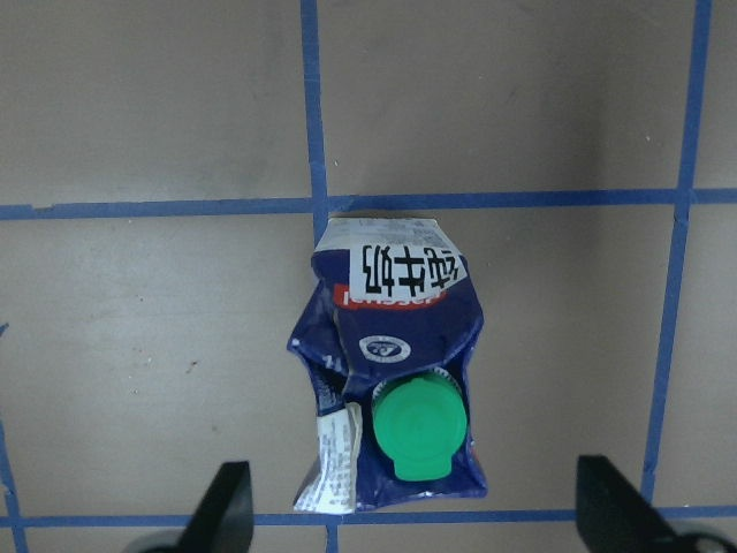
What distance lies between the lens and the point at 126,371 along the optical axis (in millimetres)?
380

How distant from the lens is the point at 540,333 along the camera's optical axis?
1.222ft

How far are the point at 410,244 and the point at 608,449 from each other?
25.5 centimetres

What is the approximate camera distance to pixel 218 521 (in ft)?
0.38

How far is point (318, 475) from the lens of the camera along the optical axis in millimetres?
171

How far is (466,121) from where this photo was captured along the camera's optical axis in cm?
33.7

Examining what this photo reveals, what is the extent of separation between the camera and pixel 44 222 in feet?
1.16

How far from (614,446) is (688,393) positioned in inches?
2.56

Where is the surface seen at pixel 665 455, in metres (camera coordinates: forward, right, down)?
(0.396, 0.216, 0.137)

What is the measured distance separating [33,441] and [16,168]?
20.1 cm

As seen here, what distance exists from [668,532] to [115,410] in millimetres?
376

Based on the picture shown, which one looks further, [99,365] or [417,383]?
[99,365]

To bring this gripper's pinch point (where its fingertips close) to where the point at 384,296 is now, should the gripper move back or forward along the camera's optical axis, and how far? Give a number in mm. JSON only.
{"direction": "forward", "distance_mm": 58}

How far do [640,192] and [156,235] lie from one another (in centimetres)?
32.2

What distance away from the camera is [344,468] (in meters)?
0.17

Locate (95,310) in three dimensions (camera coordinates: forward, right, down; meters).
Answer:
(0.368, -0.194, 0.026)

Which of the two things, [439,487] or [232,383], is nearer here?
[439,487]

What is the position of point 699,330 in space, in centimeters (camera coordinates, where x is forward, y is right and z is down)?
(37.1, 22.7, 4.0)

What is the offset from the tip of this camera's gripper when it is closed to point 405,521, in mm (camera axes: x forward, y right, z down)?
(253, 13, 132)

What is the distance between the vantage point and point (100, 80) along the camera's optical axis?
1.087 feet

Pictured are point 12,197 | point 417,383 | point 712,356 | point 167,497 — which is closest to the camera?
point 417,383

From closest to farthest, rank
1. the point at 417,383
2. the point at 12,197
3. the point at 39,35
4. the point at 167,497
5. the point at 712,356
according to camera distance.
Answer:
the point at 417,383, the point at 39,35, the point at 12,197, the point at 712,356, the point at 167,497

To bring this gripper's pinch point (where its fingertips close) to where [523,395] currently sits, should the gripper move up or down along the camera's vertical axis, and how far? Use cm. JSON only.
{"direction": "down", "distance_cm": 2.9}

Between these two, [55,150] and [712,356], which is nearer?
[55,150]

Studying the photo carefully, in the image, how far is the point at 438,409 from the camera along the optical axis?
175 millimetres

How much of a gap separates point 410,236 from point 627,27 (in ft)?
0.64

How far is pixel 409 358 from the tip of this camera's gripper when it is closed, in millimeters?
36
